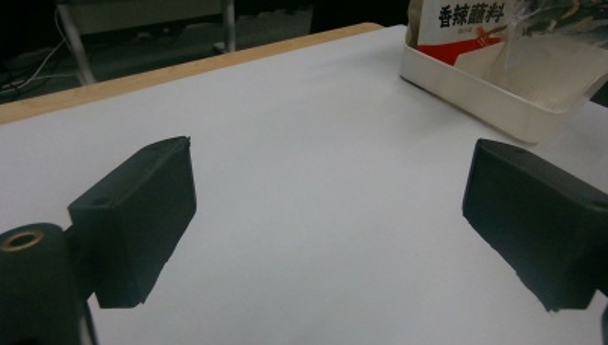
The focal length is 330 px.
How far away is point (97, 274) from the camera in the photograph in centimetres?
6.7

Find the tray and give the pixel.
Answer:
(518, 87)

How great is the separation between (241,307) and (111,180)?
0.166 meters

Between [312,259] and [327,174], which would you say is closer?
[312,259]

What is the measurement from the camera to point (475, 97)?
40.7cm

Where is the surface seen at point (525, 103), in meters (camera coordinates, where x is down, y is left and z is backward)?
(-0.078, -0.250, -0.364)

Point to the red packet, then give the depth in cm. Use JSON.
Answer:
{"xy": [472, 18], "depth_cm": 44.2}

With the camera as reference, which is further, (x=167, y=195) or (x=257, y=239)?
(x=257, y=239)

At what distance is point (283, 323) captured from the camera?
20.9cm

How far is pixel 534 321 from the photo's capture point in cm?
22.9

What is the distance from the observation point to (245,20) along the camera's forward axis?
2.398 meters

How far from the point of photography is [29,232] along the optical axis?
62 millimetres

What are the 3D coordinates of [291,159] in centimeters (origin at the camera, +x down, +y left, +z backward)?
(-1.3, 1.3, -33.0)

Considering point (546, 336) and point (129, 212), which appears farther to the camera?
point (546, 336)

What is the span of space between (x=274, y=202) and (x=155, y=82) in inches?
9.93

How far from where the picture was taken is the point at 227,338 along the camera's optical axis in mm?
199

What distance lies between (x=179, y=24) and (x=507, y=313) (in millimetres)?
2335

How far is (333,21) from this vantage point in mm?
1496
